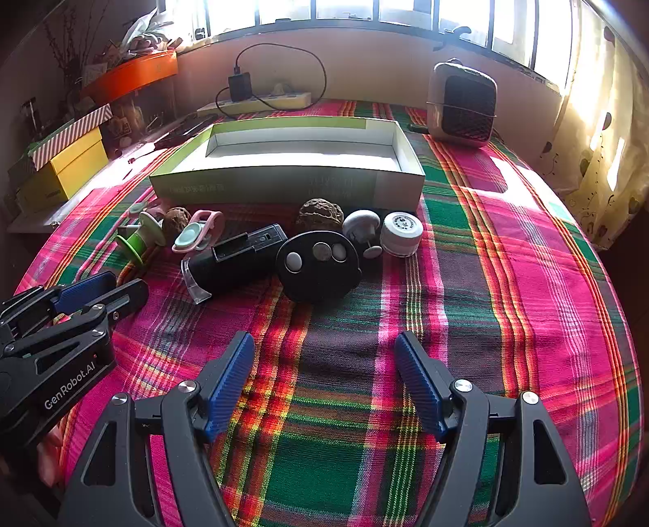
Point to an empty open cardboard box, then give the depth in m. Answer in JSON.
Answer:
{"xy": [283, 184], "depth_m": 0.189}

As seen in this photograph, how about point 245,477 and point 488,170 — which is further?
point 488,170

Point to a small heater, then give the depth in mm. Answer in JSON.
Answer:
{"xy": [463, 105], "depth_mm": 272}

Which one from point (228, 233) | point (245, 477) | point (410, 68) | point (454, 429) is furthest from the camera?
point (410, 68)

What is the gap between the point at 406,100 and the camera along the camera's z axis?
0.49 metres

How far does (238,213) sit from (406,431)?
191mm

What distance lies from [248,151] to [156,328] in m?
0.24

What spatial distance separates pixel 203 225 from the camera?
0.519ft

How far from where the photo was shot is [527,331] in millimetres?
117

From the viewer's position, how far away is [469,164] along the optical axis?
277 mm

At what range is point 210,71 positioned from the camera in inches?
18.41

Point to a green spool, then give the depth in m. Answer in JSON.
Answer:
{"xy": [138, 240], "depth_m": 0.146}

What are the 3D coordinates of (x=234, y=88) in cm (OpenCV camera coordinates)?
(-19.5, -38.5, 42.6)

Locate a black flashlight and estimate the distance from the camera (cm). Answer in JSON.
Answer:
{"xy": [234, 260], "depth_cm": 13.4}

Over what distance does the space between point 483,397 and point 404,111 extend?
0.57 meters

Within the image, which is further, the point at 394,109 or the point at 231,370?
the point at 394,109

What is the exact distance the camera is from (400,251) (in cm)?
15.8

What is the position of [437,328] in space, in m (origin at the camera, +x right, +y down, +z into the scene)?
(0.062, 0.035, 0.125)

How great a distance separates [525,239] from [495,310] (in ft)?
0.34

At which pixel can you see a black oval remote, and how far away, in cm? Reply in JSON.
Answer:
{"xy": [318, 264], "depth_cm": 13.6}

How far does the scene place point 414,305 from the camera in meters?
0.14

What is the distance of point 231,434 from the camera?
8.8 cm
